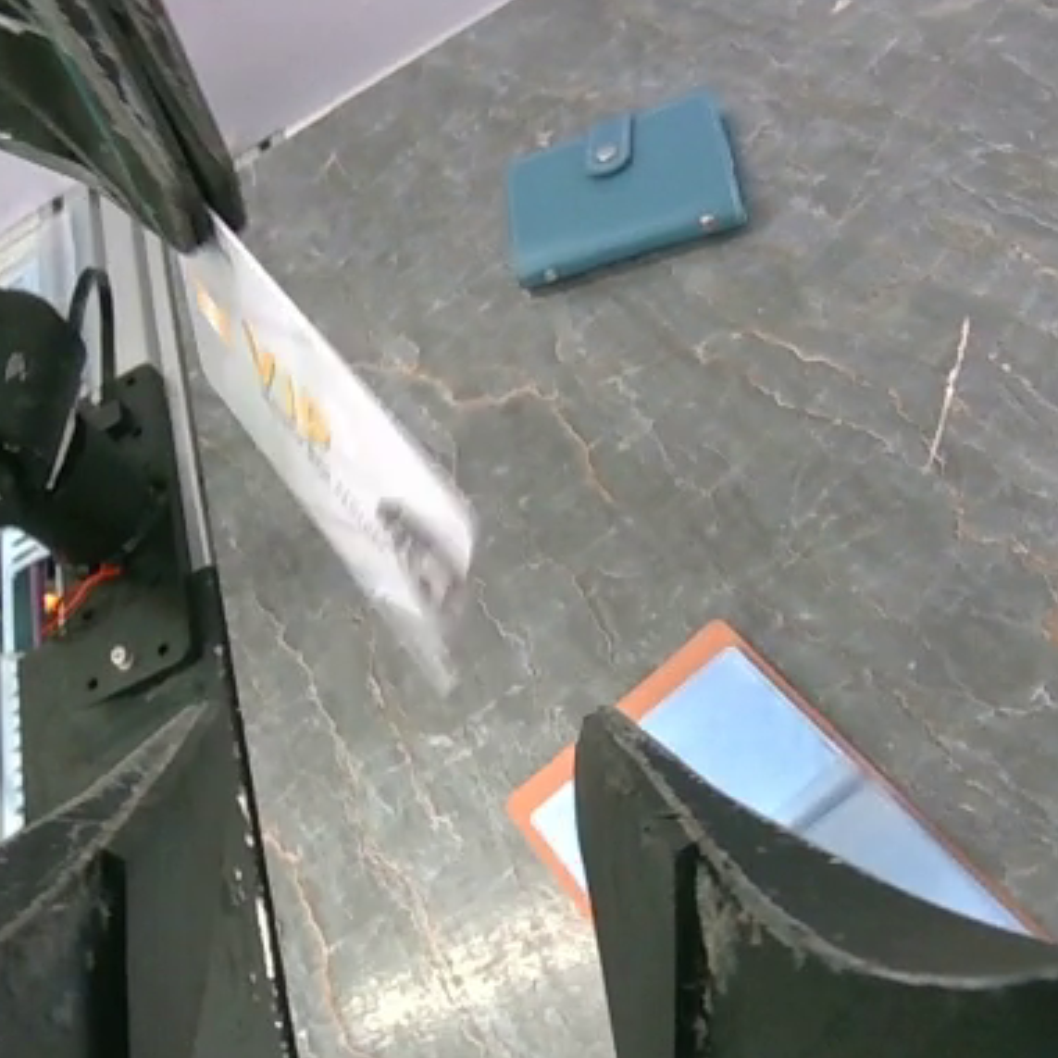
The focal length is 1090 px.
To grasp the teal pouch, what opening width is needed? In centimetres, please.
10 cm
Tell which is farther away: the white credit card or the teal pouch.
The teal pouch
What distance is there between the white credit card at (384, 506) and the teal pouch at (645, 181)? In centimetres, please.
38 cm
